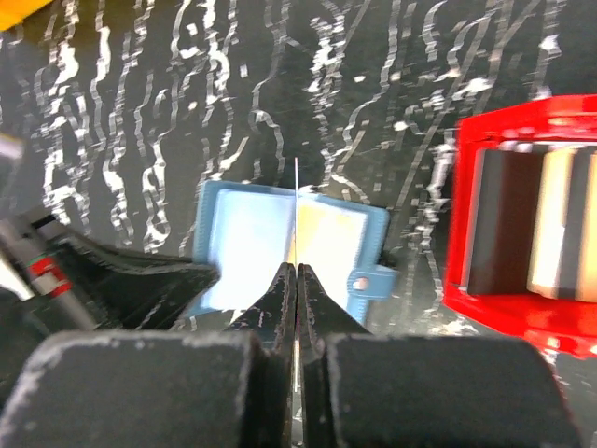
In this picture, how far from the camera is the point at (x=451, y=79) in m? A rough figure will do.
about 0.25 meters
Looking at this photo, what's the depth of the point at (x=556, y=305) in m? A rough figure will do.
about 0.21 meters
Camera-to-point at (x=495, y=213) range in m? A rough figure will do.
about 0.21 meters
